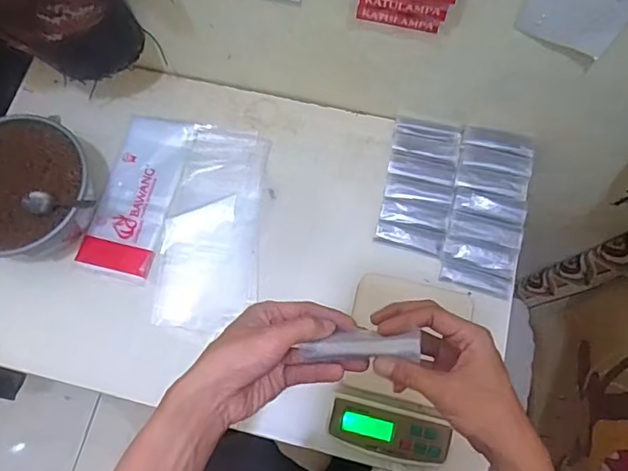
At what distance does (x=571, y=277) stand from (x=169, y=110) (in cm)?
92.8

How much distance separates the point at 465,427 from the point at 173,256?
1.585 ft

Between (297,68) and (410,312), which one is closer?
(410,312)

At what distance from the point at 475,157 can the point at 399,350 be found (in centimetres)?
44.3

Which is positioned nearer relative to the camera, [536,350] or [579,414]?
[579,414]

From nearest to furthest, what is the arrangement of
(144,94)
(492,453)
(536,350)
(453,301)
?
(492,453), (453,301), (144,94), (536,350)

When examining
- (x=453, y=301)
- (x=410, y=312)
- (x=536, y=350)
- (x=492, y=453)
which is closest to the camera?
(x=492, y=453)

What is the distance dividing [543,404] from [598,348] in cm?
23.2

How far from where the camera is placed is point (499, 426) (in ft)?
1.252

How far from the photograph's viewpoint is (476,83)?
0.688m

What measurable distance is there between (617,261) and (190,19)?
89.6cm

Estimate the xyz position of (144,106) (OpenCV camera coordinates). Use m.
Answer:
(-0.279, -0.213, 0.848)

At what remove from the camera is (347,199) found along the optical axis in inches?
31.15

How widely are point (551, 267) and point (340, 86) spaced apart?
0.738 metres

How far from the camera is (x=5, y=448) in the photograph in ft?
4.442

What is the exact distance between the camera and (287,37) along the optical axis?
71.8 cm

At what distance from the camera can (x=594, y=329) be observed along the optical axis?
1.085 m

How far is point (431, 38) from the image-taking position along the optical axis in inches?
25.22

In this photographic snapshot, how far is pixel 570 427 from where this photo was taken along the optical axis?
106.8 cm

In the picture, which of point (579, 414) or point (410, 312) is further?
point (579, 414)

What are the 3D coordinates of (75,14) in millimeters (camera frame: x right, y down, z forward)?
(-282, -262, 610)

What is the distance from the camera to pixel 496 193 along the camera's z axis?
73.2 cm

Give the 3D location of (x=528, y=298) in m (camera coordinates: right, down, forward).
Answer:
(0.567, 0.168, 1.361)
